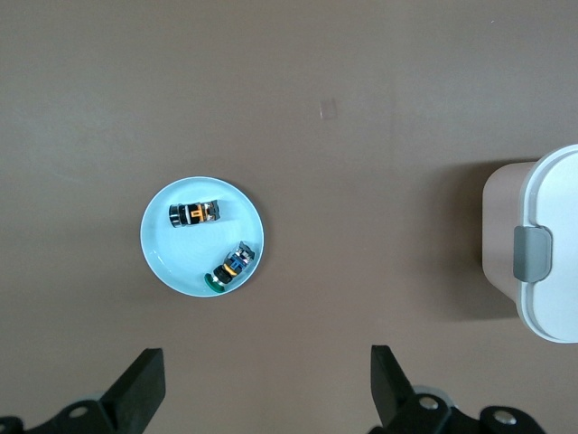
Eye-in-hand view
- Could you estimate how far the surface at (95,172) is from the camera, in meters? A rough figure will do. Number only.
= 0.53
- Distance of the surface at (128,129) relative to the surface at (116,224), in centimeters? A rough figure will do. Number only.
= 15
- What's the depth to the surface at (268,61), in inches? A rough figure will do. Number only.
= 20
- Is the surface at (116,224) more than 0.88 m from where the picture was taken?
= nope
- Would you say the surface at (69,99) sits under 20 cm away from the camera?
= nope
